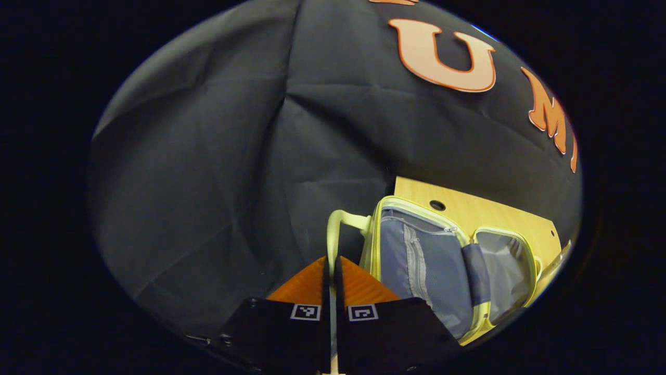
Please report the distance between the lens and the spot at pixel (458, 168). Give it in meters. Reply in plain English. In this image, the depth of the spot at pixel (458, 168) is roughly 0.470 meters.
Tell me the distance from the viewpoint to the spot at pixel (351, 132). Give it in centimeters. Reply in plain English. The range from the camera to the spot at pixel (351, 132) is 54.1 centimeters.
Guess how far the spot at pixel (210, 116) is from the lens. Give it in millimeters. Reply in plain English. Relative to the camera, the spot at pixel (210, 116) sits at a depth of 319 millimeters.
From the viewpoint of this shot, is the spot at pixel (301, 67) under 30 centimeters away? No
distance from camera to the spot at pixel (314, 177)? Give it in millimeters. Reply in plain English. The range from the camera to the spot at pixel (314, 177) is 612 millimeters.
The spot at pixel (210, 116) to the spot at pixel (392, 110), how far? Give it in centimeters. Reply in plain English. A straight line from the spot at pixel (210, 116) to the spot at pixel (392, 110) would be 53.7 centimeters long.
